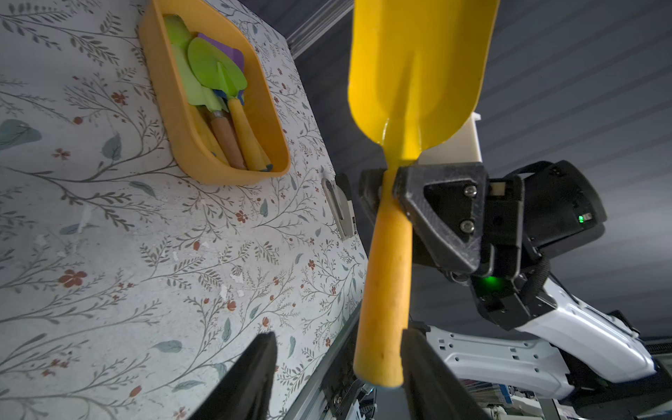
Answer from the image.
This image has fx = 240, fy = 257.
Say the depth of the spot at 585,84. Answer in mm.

It's about 478 mm away.

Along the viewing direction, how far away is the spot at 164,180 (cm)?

Roughly 26.5 cm from the viewpoint.

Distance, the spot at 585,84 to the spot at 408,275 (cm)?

Best guess: 65.2 cm.

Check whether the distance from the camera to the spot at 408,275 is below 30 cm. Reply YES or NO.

YES

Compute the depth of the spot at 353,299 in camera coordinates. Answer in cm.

Estimated at 51.9 cm.

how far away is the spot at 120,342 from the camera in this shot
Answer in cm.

The spot at 120,342 sits about 19.3 cm away.

